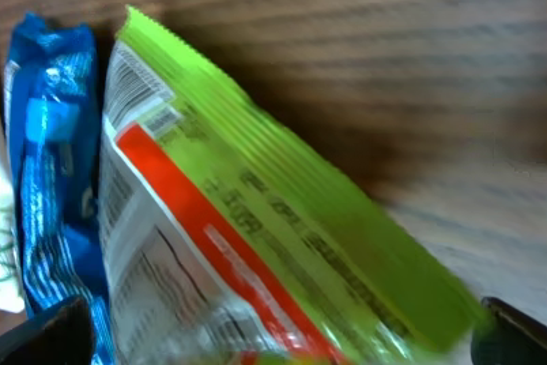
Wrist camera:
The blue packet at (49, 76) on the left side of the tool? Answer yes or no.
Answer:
Yes
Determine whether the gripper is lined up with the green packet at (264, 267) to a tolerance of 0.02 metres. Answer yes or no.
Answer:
Yes
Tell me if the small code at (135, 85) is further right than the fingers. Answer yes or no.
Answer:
No
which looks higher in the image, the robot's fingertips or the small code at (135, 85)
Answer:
The small code at (135, 85)
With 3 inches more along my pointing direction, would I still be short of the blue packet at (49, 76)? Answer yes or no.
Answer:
Yes
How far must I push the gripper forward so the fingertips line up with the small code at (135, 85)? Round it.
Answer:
6 centimetres
